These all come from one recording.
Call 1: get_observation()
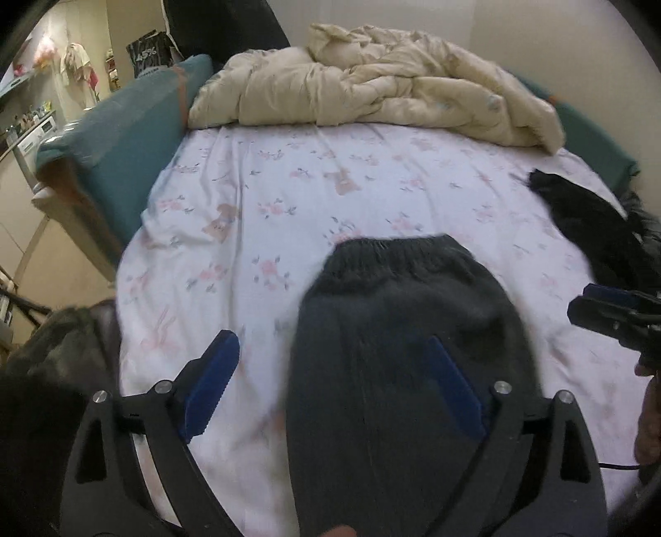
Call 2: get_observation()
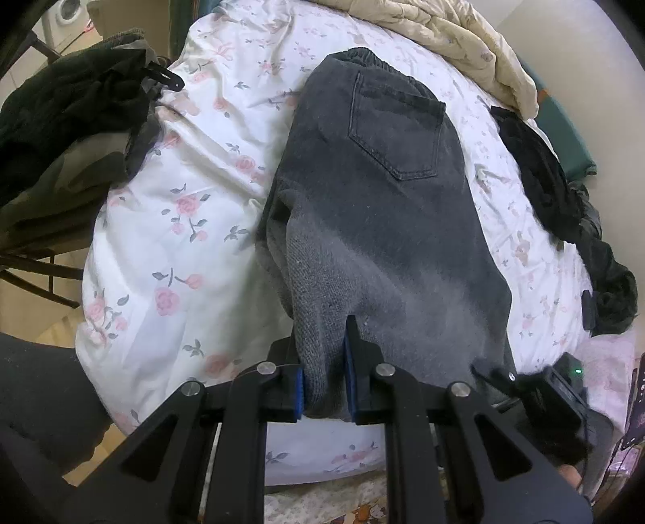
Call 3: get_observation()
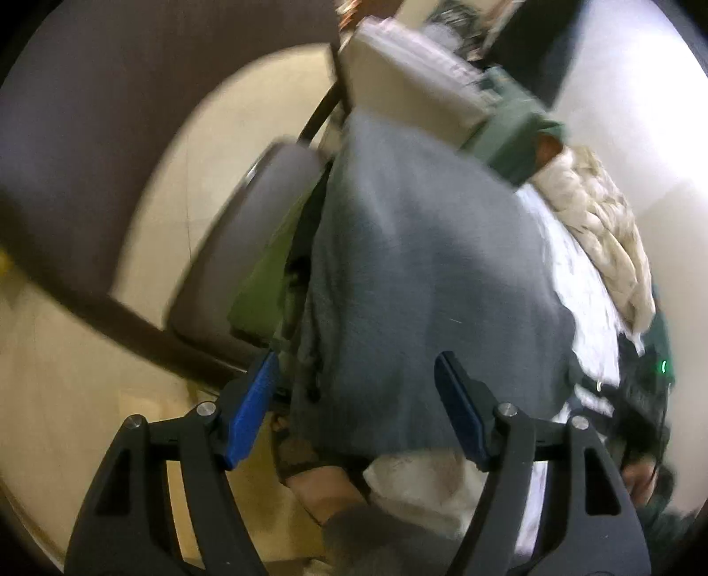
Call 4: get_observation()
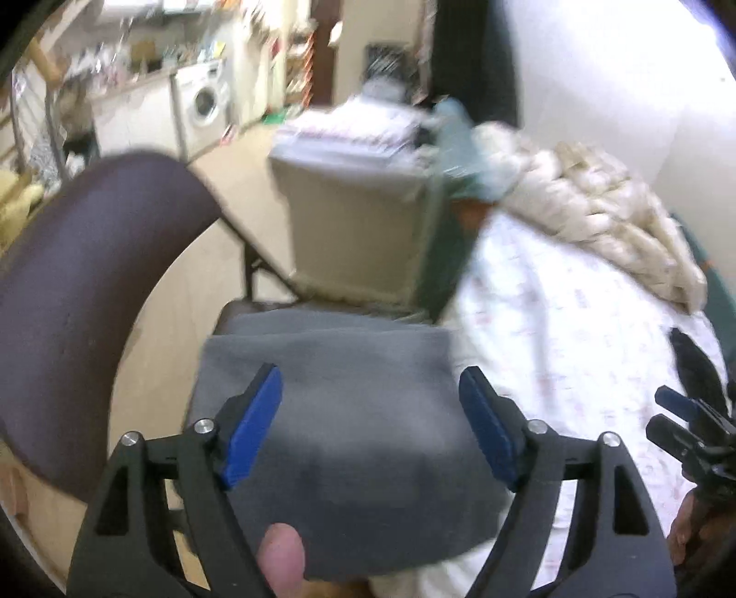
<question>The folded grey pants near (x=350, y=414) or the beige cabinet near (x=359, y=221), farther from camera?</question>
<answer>the beige cabinet</answer>
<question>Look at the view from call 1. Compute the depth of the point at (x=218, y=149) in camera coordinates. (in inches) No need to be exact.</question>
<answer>18 in</answer>
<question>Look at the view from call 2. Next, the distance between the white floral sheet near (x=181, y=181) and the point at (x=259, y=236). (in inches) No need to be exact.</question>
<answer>4 in</answer>
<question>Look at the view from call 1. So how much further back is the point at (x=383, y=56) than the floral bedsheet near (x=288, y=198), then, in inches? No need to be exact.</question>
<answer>7 in</answer>
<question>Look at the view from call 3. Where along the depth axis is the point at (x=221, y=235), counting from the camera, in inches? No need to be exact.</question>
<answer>12 in</answer>
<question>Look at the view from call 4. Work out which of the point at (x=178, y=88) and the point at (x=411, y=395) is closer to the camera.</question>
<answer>the point at (x=411, y=395)</answer>
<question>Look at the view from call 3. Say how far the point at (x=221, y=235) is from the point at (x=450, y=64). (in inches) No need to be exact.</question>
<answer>25 in</answer>
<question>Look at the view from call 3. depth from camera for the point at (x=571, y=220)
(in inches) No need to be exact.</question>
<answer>27 in</answer>
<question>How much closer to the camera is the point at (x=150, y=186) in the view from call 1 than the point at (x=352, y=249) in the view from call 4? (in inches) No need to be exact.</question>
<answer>14 in</answer>
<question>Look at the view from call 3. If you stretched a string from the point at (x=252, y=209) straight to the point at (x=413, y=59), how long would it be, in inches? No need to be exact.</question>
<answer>19 in</answer>
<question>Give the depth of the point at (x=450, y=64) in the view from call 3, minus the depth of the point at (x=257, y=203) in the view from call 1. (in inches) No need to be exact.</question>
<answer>5 in</answer>
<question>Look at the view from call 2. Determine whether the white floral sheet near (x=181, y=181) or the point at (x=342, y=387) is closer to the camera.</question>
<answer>the point at (x=342, y=387)</answer>
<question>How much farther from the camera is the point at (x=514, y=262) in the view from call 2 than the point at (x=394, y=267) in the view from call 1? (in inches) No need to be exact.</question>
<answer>3 in</answer>
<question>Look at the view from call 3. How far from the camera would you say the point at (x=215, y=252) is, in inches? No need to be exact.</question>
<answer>11 in</answer>
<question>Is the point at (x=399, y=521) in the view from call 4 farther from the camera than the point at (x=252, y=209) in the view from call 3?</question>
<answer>no</answer>
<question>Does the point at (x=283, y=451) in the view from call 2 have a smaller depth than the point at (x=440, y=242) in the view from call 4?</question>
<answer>yes</answer>
